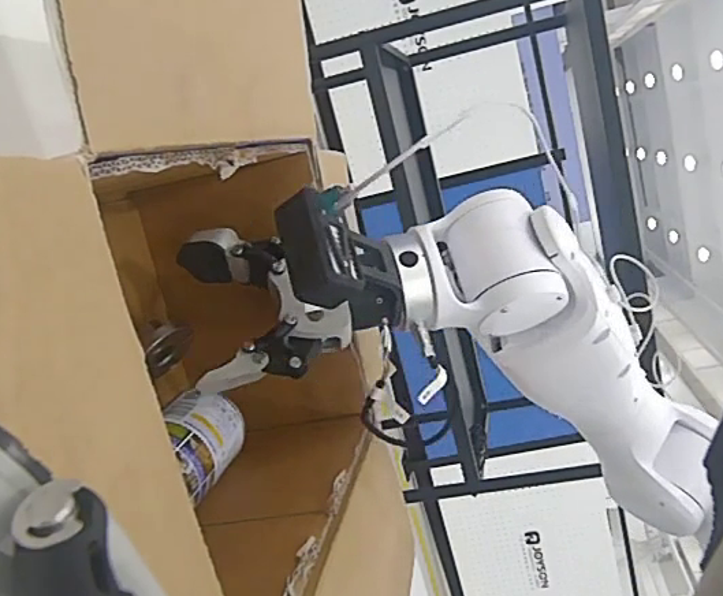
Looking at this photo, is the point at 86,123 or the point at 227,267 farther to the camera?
the point at 227,267

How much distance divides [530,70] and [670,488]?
9.158 ft

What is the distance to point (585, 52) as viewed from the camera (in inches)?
38.94

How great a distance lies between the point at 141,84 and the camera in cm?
25.0

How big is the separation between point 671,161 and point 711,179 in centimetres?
43.8

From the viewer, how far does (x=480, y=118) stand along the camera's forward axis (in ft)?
10.04

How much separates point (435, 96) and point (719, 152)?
4306 millimetres

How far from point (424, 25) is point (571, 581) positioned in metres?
2.95

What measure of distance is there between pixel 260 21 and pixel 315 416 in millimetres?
313

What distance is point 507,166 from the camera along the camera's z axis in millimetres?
3087

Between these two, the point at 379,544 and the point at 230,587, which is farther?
the point at 379,544

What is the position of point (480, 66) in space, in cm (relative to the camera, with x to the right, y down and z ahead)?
(54.3, -105.9, 298.8)

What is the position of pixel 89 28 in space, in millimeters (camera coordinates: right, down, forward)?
(-88, -88, 223)

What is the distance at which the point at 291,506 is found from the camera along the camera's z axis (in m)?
0.43

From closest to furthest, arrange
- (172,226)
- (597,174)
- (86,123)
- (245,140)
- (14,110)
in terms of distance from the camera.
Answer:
1. (86,123)
2. (245,140)
3. (14,110)
4. (172,226)
5. (597,174)

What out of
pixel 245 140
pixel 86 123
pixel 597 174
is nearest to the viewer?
pixel 86 123

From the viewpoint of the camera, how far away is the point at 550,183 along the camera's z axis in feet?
10.12

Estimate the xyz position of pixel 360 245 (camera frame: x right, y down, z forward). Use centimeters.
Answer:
(-0.1, -3.4, 42.8)

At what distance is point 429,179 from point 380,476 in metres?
0.92

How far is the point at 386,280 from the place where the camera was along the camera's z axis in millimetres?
439

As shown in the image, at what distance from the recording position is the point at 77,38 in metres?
0.22

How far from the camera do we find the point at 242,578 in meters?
0.35

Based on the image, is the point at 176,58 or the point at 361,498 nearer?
the point at 176,58
